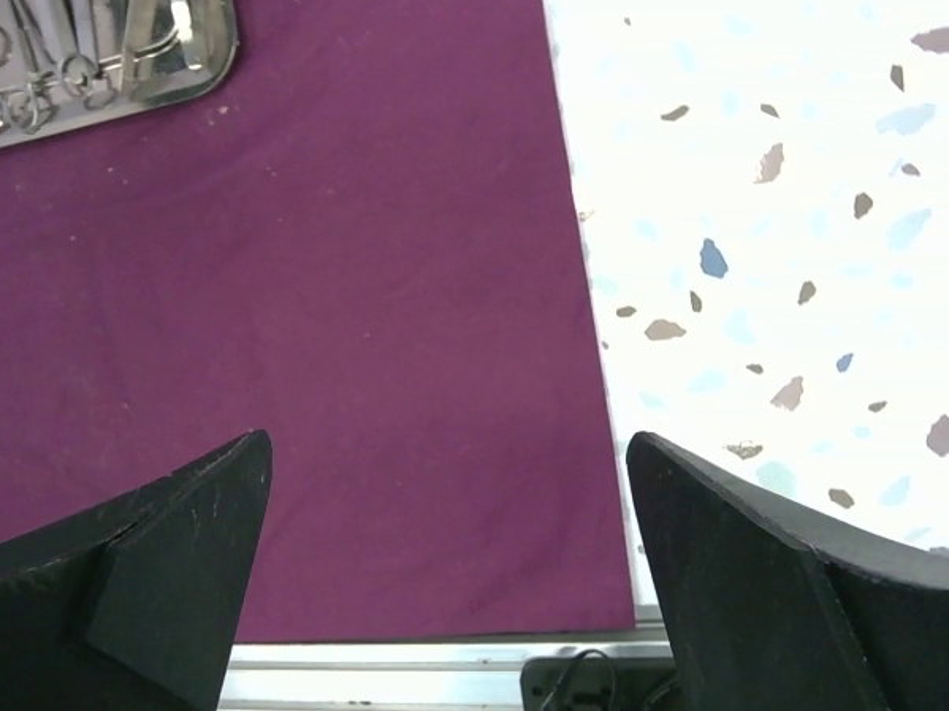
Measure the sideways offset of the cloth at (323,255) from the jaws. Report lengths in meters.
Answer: 0.076 m left, more or less.
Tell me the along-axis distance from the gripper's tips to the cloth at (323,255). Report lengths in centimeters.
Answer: Roughly 20.7 cm ahead of the tips.
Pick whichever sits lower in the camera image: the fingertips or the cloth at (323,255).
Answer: In the camera image, the fingertips appear lower than the cloth at (323,255).
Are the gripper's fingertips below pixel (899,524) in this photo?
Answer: No.
